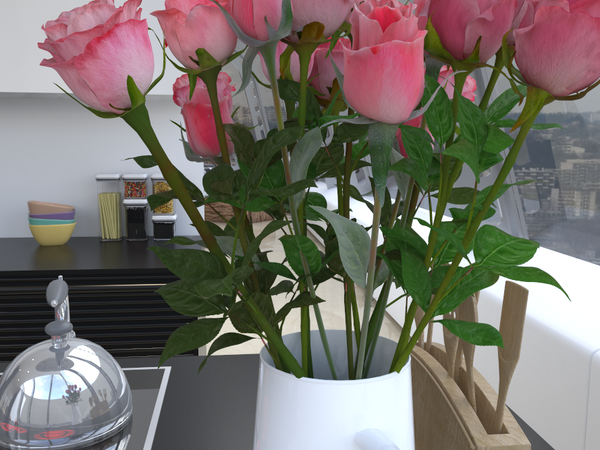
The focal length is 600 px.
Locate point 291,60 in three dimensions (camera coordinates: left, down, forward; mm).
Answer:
(8, -143, 521)

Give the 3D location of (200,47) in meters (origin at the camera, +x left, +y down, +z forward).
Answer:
(0.07, -0.12, 0.39)

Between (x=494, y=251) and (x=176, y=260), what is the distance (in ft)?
0.63

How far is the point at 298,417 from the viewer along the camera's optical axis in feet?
1.40

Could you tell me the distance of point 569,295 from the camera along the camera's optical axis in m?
2.47

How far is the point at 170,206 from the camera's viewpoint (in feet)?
9.27

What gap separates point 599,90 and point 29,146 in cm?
254

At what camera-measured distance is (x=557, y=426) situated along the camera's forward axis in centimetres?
219

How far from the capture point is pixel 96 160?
2913 millimetres

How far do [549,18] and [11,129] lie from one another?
9.70 feet

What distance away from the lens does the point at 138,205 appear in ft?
9.19

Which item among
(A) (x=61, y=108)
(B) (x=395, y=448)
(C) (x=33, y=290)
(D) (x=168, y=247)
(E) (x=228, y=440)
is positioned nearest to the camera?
(B) (x=395, y=448)

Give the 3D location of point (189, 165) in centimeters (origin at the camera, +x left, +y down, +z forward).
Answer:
(55, -29, 297)

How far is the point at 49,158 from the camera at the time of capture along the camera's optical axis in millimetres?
2886

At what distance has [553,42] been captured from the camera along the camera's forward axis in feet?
1.06

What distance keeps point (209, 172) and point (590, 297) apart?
7.72 feet

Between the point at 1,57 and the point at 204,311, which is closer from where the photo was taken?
the point at 204,311

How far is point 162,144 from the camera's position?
116 inches

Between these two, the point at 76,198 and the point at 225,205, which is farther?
the point at 225,205

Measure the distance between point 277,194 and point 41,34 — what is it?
252 cm

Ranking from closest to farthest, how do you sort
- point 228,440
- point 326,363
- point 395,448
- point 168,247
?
point 395,448 → point 326,363 → point 228,440 → point 168,247

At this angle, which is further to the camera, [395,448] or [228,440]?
[228,440]

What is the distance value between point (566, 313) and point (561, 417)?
40cm
